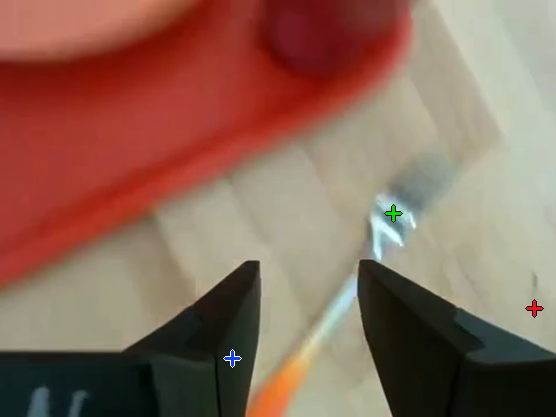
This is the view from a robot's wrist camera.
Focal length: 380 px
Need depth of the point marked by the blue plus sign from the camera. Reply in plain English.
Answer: Its depth is about 67 mm.
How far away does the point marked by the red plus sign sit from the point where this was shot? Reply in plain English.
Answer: 246 mm.
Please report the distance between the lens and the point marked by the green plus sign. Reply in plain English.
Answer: Depth: 230 mm.
